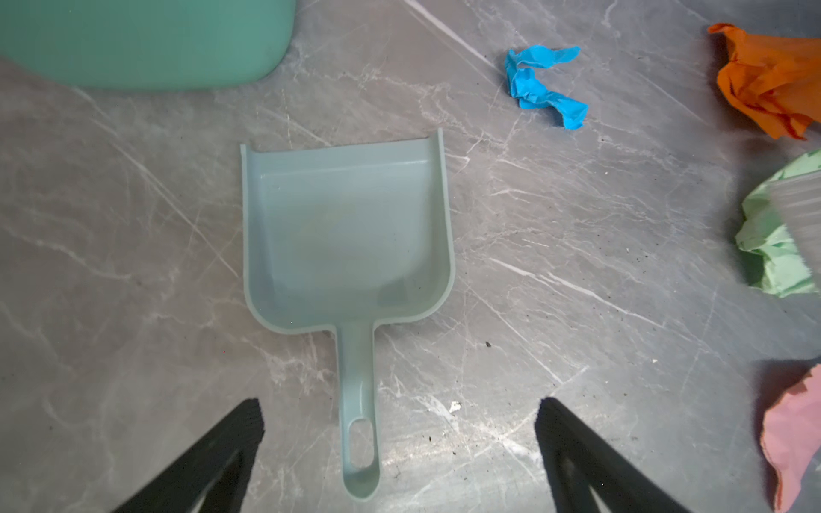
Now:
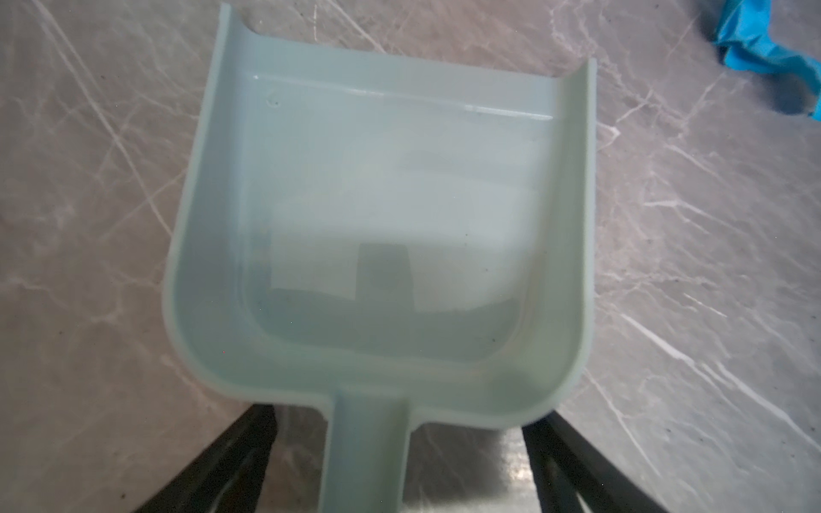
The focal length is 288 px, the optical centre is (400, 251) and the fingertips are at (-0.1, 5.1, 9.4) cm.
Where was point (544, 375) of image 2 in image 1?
[437, 292]
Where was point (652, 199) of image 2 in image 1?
[495, 191]
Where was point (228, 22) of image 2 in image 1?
[245, 153]
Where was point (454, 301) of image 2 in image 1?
[393, 271]
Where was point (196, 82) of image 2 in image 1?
[231, 186]
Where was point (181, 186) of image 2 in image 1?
[241, 242]
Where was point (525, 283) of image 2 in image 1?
[431, 252]
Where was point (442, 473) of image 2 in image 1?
[405, 366]
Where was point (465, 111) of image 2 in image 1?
[380, 168]
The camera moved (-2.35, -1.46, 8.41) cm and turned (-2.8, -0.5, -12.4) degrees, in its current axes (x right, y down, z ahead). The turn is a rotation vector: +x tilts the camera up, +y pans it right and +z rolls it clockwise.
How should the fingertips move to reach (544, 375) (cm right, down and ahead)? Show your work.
In image 1: (437, 292)
Lens distortion: small
Corrected for the turn = (437, 292) rotated by (2.8, 0.5, 12.4) degrees = (431, 285)
Disparity in x = 431 - 544 = -113 px
Pixels from centre = 431 - 400 = 31 px
Depth = (focal length * move right - pixels from centre * move ahead) / disparity = (288 * (-2.35) - 31 * 8.41) / (-113) = (-676.8 - 260.71) / (-113) = -937.51 / (-113) = 8.3 cm
Right of the camera ~ 4.1 cm
Down from the camera ~ 3.4 cm
Offset = (right, down, depth) - fingertips = (4.1, 3.4, 8.3) - (-0.1, 5.1, 9.4) = (4.2, -1.7, -1.1) cm
Between the fingers? no
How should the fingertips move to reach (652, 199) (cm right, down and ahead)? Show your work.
In image 1: (495, 191)
Lens distortion: small
Corrected for the turn = (495, 191) rotated by (2.8, 0.5, 12.4) degrees = (511, 199)
Disparity in x = 511 - 652 = -141 px
Pixels from centre = 511 - 400 = 111 px
Depth = (focal length * move right - pixels from centre * move ahead) / disparity = (288 * (-2.35) - 111 * 8.41) / (-141) = (-676.8 - 933.51) / (-141) = -1610.31 / (-141) = 11.4 cm
Right of the camera ~ 10.0 cm
Down from the camera ~ -1.9 cm
Offset = (right, down, depth) - fingertips = (10.0, -1.9, 11.4) - (-0.1, 5.1, 9.4) = (10.1, -7.0, 2.0) cm
Between the fingers? no
